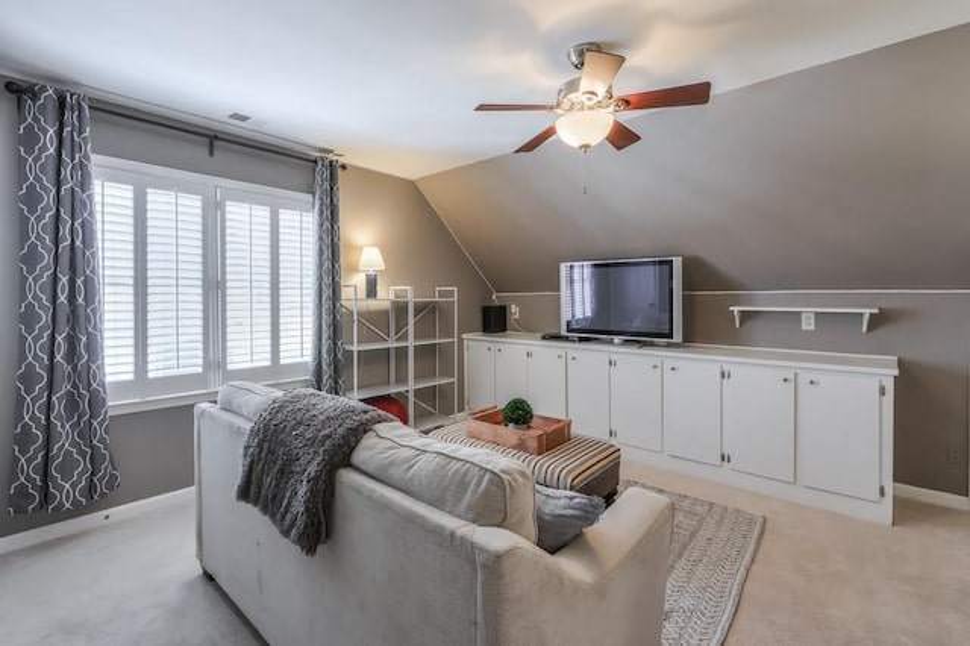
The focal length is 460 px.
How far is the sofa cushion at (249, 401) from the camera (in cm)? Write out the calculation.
Endpoints: (216, 402), (281, 391)
True size ≈ 28.5 cm
Apparent size = √((281 − 216)² + (402 − 391)²) = 66 px
Distance = focal length × true size ÷ apparent size = 460 × 28.5 ÷ 66 = 198.6 cm
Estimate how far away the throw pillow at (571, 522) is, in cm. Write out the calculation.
Endpoints: (535, 506), (606, 506)
True size ≈ 19.9 cm
Apparent size = 606 − 535 = 71 px
Distance = focal length × true size ÷ apparent size = 460 × 19.9 ÷ 71 = 128.9 cm
